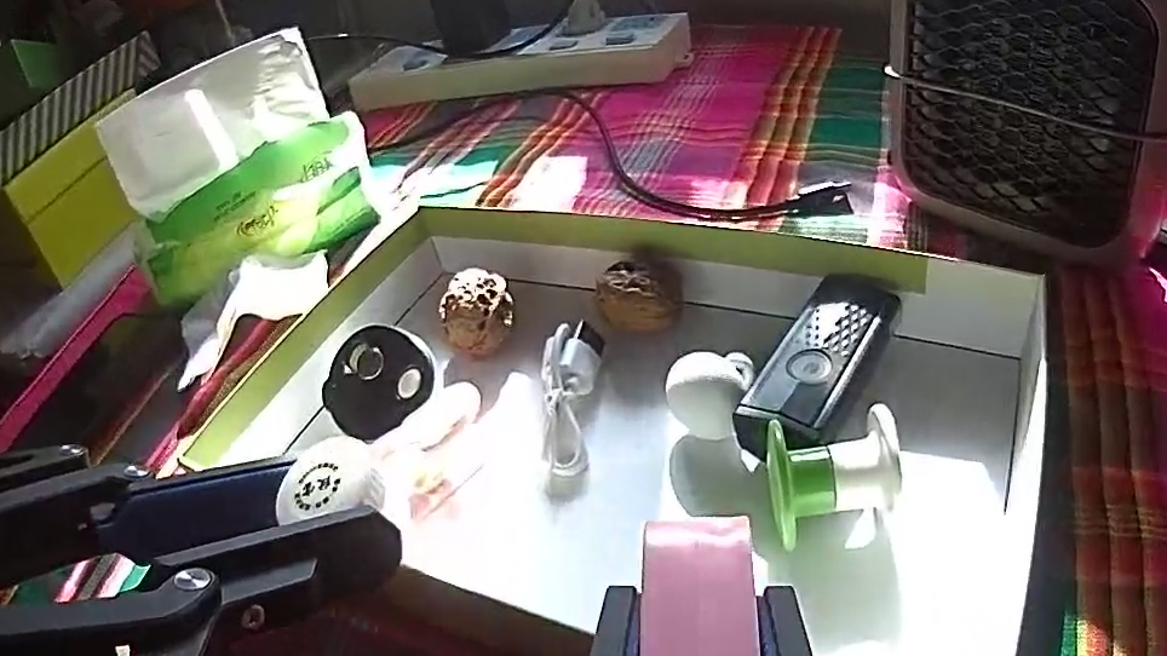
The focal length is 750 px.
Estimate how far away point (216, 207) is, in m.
0.329
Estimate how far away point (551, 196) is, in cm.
33.7
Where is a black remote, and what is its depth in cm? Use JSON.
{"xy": [827, 356], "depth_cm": 21.1}
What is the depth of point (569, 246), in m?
0.270
